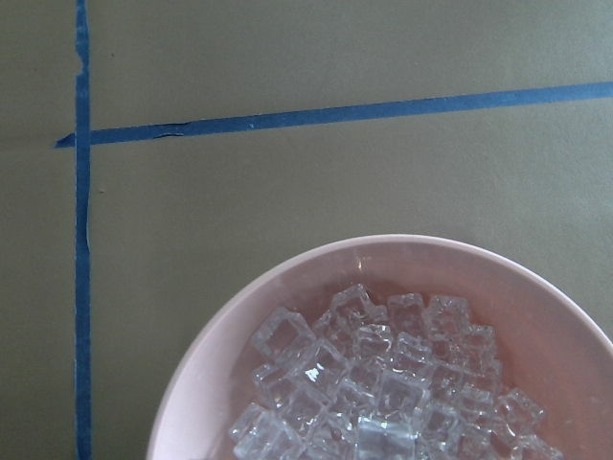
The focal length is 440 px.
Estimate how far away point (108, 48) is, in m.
0.308
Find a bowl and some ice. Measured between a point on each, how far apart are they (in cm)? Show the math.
Bowl: pixel (556, 355), depth ~ 20.3 cm
Ice: pixel (283, 335), depth ~ 23.5 cm
Offset in the image plane ~ 12.7 cm
Depth offset = 23.5 - 20.3 = 3.2 cm
Distance = sqrt(offset in the image plane**2 + depth offset**2) = sqrt(12.7**2 + 3.2**2) = 13.1 cm
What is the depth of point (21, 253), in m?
0.291
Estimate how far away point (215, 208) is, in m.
0.290
